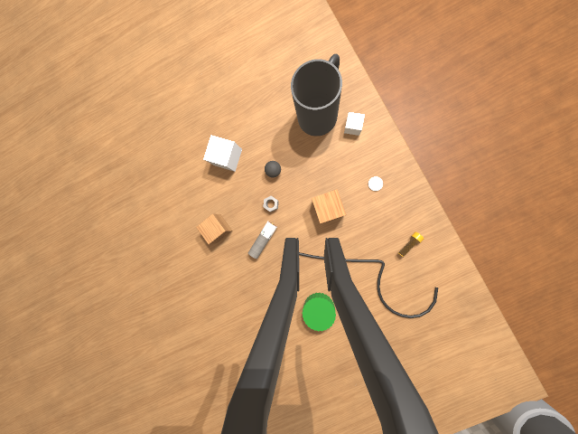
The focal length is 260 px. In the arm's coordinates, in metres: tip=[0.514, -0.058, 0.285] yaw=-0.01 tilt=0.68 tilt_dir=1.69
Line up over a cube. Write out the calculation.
Cube: pixel (329, 206)
Going straight down, the gripper lands at: (318, 231)
Gap right in the picture ≈ 0.019 m
Gap up in the picture ≈ 0.043 m
Picture right, in the arm's axes = (cos(yaw), sin(yaw)) = (cos(-0.01), sin(-0.01)) = (1.000, -0.010)
Picture up, in the arm's axes = (-sin(yaw), cos(yaw)) = (0.010, 1.000)
Move = gap right * picture right + gap up * picture up = 0.019 * (1.000, -0.010) + 0.043 * (0.010, 1.000) = (0.019, 0.043) m
Target = tip + move = (0.514, -0.058) + (0.019, 0.043) = (0.533, -0.015) m
Length of the move = sqrt(0.019^2 + 0.043^2) = 0.047 m
Lined up before the move (within 0.02 m)? 0.047 >= 0.02, so no
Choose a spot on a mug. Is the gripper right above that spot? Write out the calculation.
Mug: pixel (317, 92)
Going straight down, the gripper lands at: (318, 231)
Gap right in the picture ≈ 0.000 m
Gap up in the picture ≈ 0.249 m
Picture right, in the arm's axes = (cos(yaw), sin(yaw)) = (cos(-0.01), sin(-0.01)) = (1.000, -0.010)
Picture up, in the arm's axes = (-sin(yaw), cos(yaw)) = (0.010, 1.000)
Move = gap right * picture right + gap up * picture up = 0.000 * (1.000, -0.010) + 0.249 * (0.010, 1.000) = (0.002, 0.249) m
Target = tip + move = (0.514, -0.058) + (0.002, 0.249) = (0.516, 0.191) m
Length of the move = sqrt(0.002^2 + 0.249^2) = 0.249 m
Lined up (within 0.02 m)? 0.249 >= 0.02, so no
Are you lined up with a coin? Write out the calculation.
Coin: pixel (375, 183)
Going straight down, the gripper lands at: (318, 231)
Gap right in the picture ≈ 0.102 m
Gap up in the picture ≈ 0.086 m
Picture right, in the arm's axes = (cos(yaw), sin(yaw)) = (cos(-0.01), sin(-0.01)) = (1.000, -0.010)
Picture up, in the arm's axes = (-sin(yaw), cos(yaw)) = (0.010, 1.000)
Move = gap right * picture right + gap up * picture up = 0.102 * (1.000, -0.010) + 0.086 * (0.010, 1.000) = (0.103, 0.085) m
Target = tip + move = (0.514, -0.058) + (0.103, 0.085) = (0.617, 0.027) m
Length of the move = sqrt(0.103^2 + 0.085^2) = 0.134 m
Lined up (within 0.02 m)? 0.134 >= 0.02, so no
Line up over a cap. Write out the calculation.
Cap: pixel (319, 312)
Going straight down, the gripper lands at: (318, 231)
Gap right in the picture ≈ 0.000 m
Gap up in the picture ≈ -0.137 m
Picture right, in the arm's axes = (cos(yaw), sin(yaw)) = (cos(-0.01), sin(-0.01)) = (1.000, -0.010)
Picture up, in the arm's axes = (-sin(yaw), cos(yaw)) = (0.010, 1.000)
Move = gap right * picture right + gap up * picture up = 0.000 * (1.000, -0.010) + (-0.137) * (0.010, 1.000) = (-0.001, -0.137) m
Target = tip + move = (0.514, -0.058) + (-0.001, -0.137) = (0.513, -0.195) m
Length of the move = sqrt((-0.001)^2 + (-0.137)^2) = 0.137 m
Lined up before the move (within 0.02 m)? 0.137 >= 0.02, so no
